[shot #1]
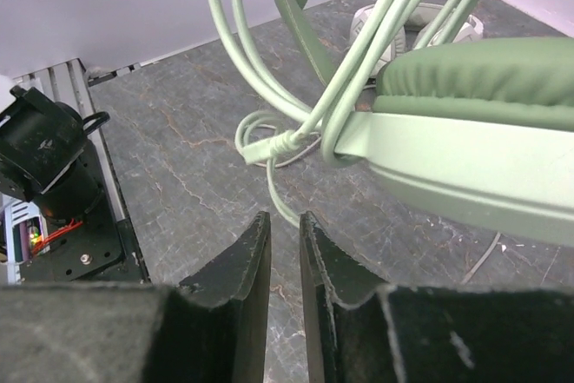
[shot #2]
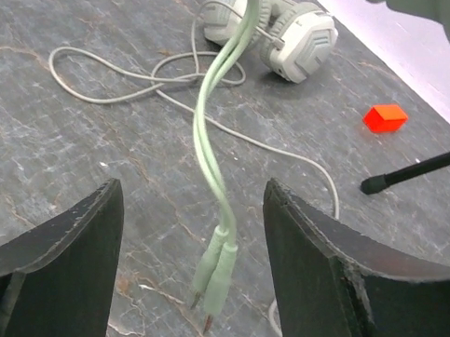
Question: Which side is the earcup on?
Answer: right

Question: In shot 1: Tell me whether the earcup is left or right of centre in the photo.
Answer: right

